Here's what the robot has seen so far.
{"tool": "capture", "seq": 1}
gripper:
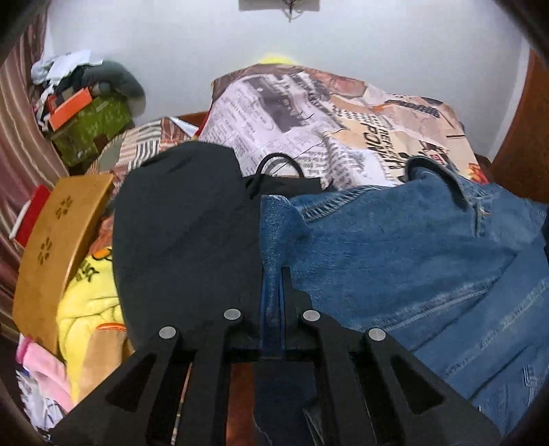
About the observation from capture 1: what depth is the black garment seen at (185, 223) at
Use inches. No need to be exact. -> approximately 8 in
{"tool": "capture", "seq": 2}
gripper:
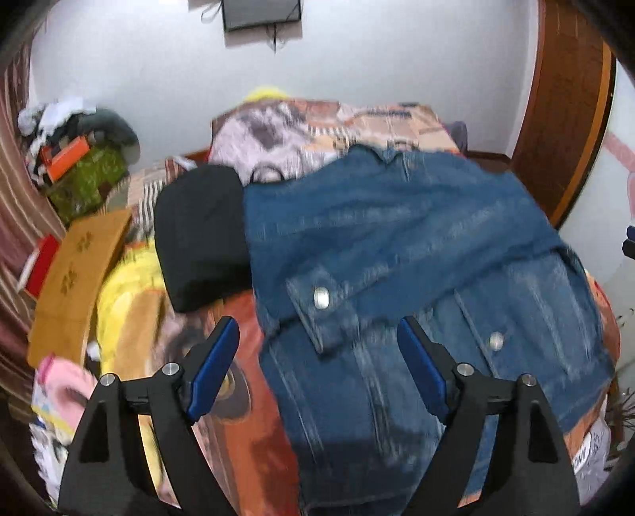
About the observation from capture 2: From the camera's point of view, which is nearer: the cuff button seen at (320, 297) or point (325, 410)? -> point (325, 410)
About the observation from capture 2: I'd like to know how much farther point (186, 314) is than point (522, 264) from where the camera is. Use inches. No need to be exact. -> approximately 3 in
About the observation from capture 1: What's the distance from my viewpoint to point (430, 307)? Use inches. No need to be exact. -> approximately 5 in
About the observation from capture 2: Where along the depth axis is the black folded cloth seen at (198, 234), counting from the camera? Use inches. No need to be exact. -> approximately 13 in
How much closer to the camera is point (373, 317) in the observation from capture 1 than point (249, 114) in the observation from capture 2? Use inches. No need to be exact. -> 17 in
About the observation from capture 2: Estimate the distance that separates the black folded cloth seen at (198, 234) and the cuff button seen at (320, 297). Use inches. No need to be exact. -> approximately 8 in
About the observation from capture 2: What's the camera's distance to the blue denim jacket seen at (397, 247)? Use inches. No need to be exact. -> approximately 12 in
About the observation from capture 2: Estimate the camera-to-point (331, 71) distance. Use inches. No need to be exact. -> approximately 43 in
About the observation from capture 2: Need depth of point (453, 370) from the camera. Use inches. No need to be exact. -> approximately 3 in
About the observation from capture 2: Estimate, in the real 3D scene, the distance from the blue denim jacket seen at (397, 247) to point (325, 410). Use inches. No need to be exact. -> approximately 8 in
